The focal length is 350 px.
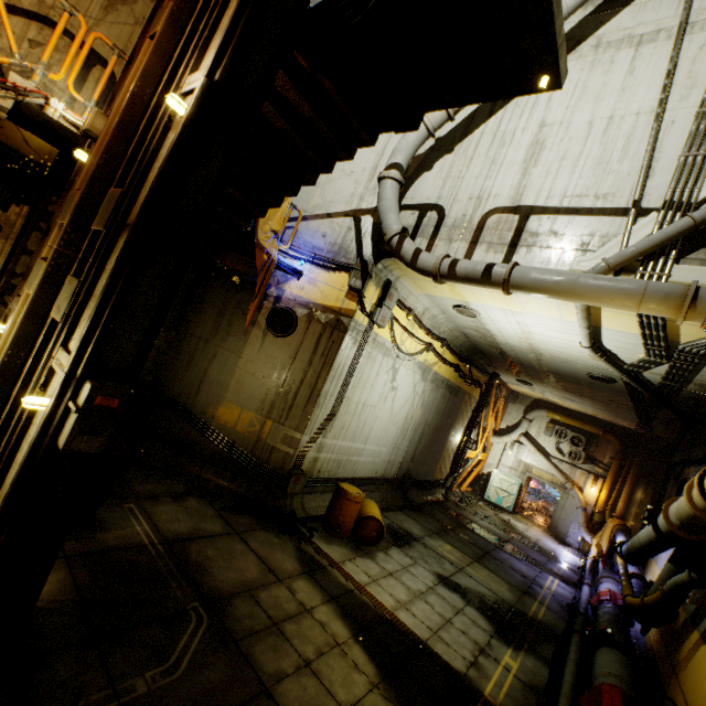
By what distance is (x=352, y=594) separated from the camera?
22.8ft

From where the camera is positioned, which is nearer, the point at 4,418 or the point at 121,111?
the point at 4,418

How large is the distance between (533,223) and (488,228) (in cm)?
89

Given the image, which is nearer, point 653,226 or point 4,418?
point 4,418

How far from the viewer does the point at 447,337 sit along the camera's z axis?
13742mm

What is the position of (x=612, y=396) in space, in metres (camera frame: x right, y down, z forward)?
(10.25, 1.72, 13.92)

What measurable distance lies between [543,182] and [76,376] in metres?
8.49

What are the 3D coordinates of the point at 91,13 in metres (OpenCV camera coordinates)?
(-4.93, -6.39, 6.65)

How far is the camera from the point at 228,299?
9438 millimetres

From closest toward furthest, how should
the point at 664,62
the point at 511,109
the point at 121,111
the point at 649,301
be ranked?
the point at 121,111 → the point at 649,301 → the point at 664,62 → the point at 511,109

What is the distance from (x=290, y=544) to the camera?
7.80m

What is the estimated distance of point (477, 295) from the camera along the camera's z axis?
364 inches

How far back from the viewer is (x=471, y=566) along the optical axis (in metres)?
10.8

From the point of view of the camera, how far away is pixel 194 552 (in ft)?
20.5

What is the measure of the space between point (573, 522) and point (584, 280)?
19.1 meters

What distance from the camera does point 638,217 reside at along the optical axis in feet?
20.1

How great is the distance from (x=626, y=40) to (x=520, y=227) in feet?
14.1

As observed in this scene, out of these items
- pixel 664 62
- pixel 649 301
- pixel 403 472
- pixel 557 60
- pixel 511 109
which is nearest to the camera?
pixel 557 60

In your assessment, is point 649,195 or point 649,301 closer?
point 649,301

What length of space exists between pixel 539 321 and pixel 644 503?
1622 cm

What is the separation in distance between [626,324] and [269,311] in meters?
8.20

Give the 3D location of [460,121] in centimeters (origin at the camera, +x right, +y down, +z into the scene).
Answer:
(274, -589, 899)

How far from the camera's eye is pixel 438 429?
51.3ft
